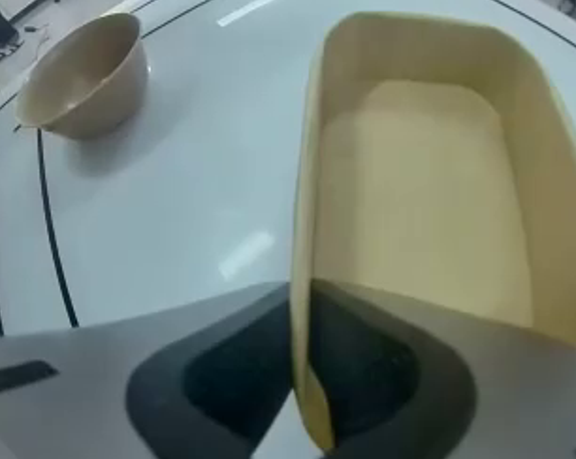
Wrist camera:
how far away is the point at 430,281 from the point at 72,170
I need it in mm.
about 248 mm
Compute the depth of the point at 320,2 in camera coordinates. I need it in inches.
about 8.1 in
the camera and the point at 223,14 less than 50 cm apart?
yes
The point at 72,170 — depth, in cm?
about 19.3 cm
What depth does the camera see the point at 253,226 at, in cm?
about 16.2 cm
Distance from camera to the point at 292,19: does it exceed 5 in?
yes
